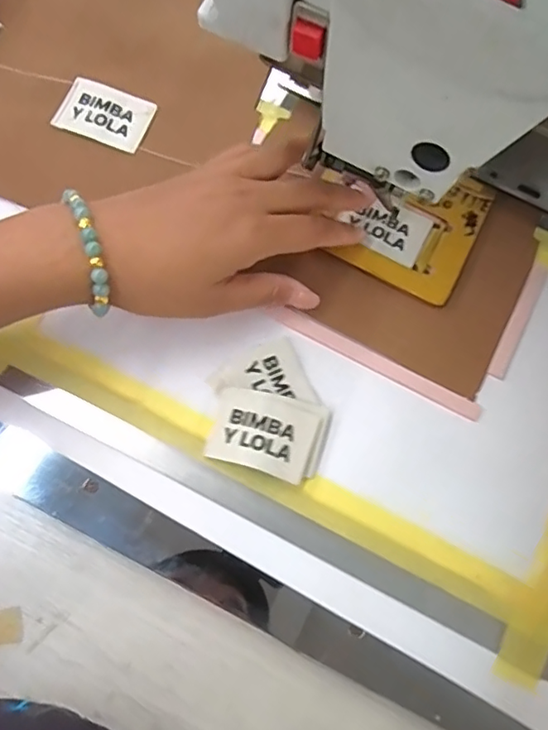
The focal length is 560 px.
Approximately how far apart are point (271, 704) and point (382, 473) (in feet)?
0.447

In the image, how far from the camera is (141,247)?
0.877ft

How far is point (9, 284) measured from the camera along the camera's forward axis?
0.853 feet

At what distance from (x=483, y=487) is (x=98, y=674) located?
0.232 metres

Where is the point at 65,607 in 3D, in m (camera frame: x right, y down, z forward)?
(-0.114, 0.132, 0.305)

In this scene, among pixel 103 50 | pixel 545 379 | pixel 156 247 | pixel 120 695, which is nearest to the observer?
pixel 156 247

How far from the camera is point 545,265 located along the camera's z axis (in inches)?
14.20

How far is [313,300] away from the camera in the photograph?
0.326 m

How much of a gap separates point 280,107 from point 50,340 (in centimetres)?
21.9

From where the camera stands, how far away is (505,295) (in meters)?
0.350

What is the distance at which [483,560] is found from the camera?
0.997ft

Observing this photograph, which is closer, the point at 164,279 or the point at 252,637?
the point at 164,279

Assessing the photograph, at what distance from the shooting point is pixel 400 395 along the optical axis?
329 mm

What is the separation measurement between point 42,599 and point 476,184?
36.1 centimetres

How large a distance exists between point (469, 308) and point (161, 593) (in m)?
0.247

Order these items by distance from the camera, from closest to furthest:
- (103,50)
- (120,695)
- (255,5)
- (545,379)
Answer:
(255,5) < (120,695) < (545,379) < (103,50)

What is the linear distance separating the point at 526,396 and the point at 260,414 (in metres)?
0.160

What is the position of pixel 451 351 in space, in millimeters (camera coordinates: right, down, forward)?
(108, -8, 340)

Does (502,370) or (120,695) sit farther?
(502,370)

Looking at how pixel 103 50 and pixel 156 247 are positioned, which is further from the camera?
pixel 103 50

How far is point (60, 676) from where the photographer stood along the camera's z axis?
29.4 cm

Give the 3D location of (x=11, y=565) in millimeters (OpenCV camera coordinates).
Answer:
(-145, 111, 308)

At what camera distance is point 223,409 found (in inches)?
12.36
